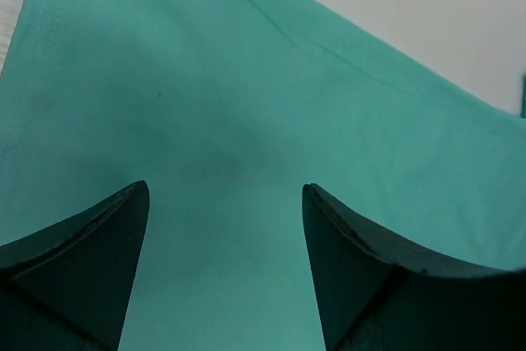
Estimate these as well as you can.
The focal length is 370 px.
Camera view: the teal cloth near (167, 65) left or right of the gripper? Left for the teal cloth near (167, 65).
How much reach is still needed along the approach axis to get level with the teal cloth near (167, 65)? 0.069 m forward.
